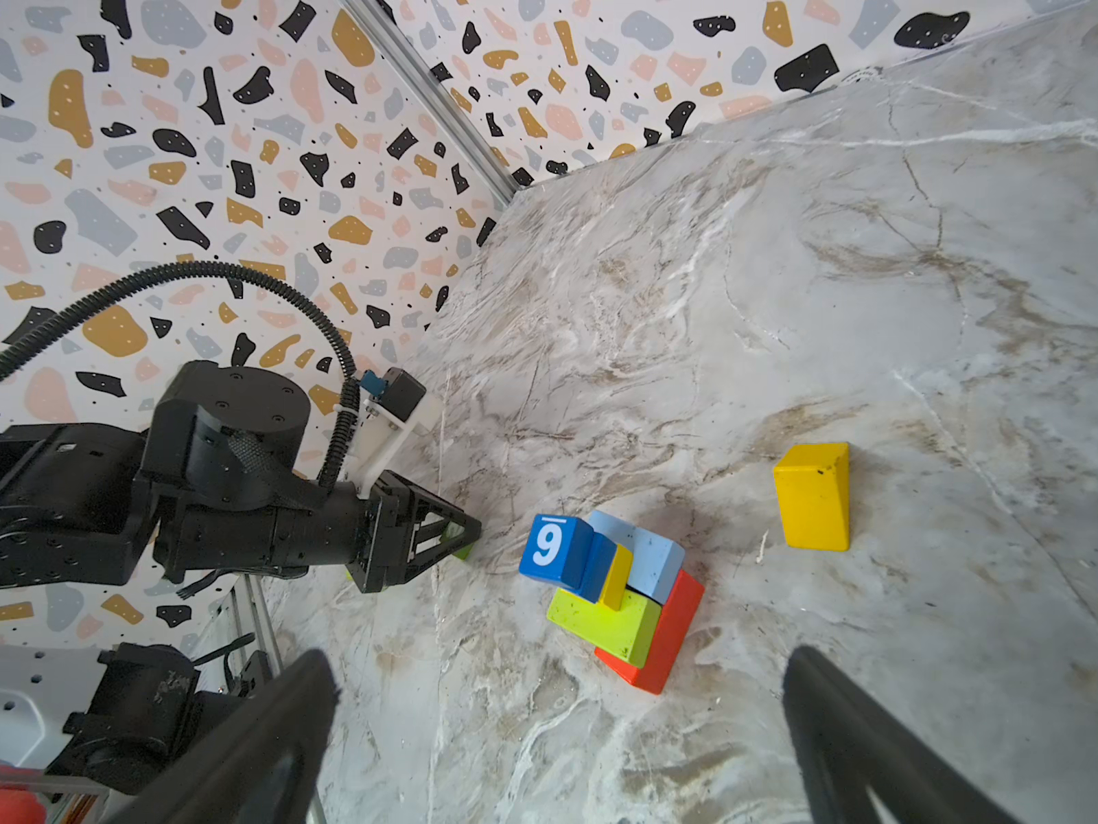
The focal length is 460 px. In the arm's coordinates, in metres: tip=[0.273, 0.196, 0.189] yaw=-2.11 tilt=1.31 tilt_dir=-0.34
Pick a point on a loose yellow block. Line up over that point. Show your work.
Loose yellow block: pixel (812, 495)
Where the gripper would land: (799, 784)
Offset right in the picture ≈ 0.051 m
Offset up in the picture ≈ 0.103 m
Picture right, in the arm's axes = (cos(yaw), sin(yaw)) = (cos(-2.11), sin(-2.11)) = (-0.513, -0.858)
Picture up, in the arm's axes = (-sin(yaw), cos(yaw)) = (0.858, -0.513)
Move = offset right · picture right + offset up · picture up = 0.051 · (-0.513, -0.858) + 0.103 · (0.858, -0.513) = (0.062, -0.097) m
Target = tip + move = (0.273, 0.196) + (0.062, -0.097) = (0.335, 0.099) m
Length of the move = √(0.062² + (-0.097)²) = 0.115 m
Already lined up (within 0.02 m)? 0.115 ≥ 0.02, so no
